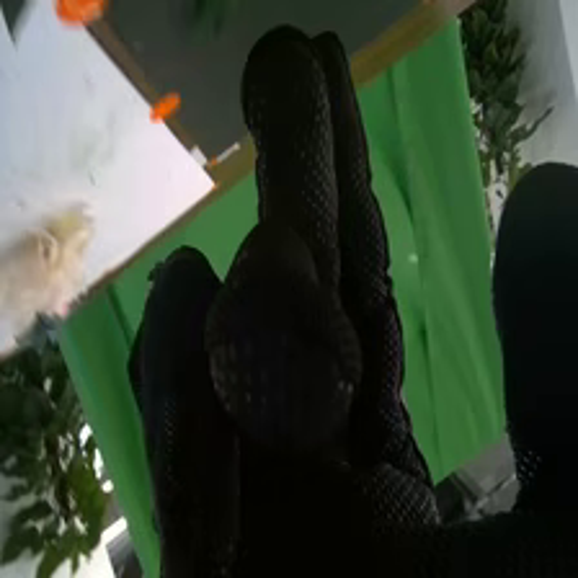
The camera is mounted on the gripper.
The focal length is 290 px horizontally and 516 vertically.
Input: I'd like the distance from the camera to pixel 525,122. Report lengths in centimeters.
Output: Approx. 239 centimeters.
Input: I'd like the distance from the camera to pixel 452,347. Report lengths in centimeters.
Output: Approx. 137 centimeters.
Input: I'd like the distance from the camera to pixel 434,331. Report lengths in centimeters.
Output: Approx. 137 centimeters.
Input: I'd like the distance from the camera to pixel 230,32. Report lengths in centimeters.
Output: Approx. 17 centimeters.
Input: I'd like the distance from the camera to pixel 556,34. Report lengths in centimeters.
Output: Approx. 208 centimeters.
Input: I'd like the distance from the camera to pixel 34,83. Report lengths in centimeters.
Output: Approx. 12 centimeters.
